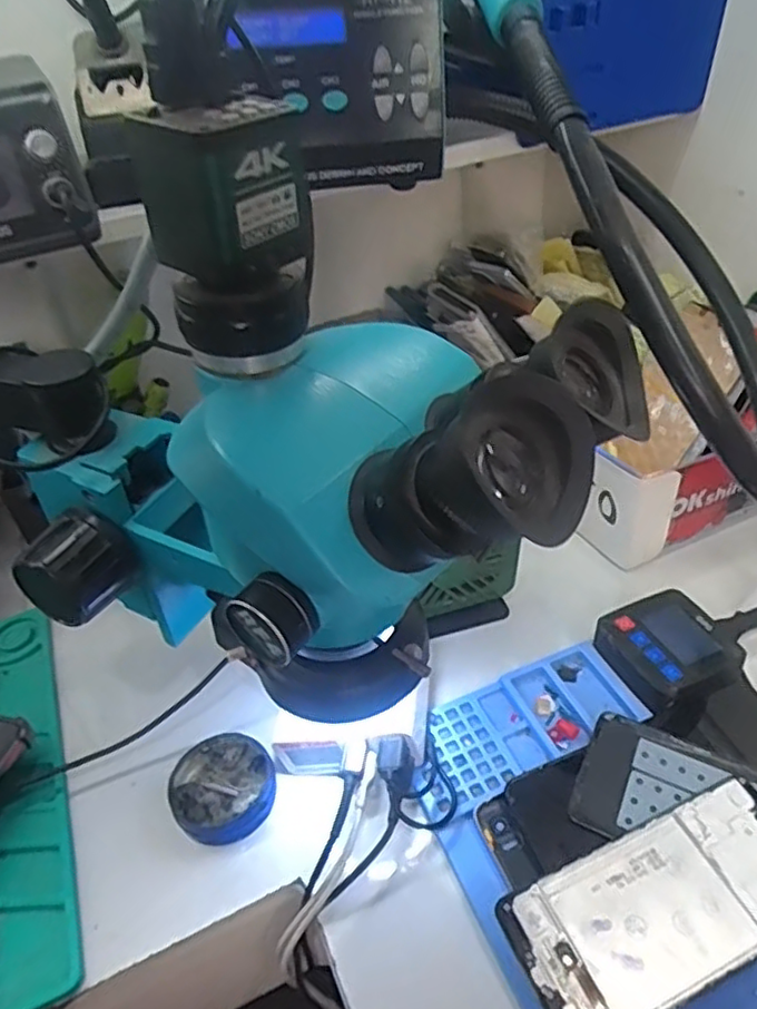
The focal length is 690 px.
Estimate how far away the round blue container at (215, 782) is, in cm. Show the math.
Edges: (221, 733), (221, 846)
Actual size ≈ 7.0 cm
Size in pixels = 846 − 733 = 113 px
Distance = focal length × actual size ÷ size in pixels = 690 × 7.0 ÷ 113 = 42.7 cm
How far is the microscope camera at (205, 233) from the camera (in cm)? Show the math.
Edges: (241, 97), (241, 376)
Actual size ≈ 10.3 cm
Size in pixels = 376 − 97 = 279 px
Distance = focal length × actual size ÷ size in pixels = 690 × 10.3 ÷ 279 = 25.5 cm
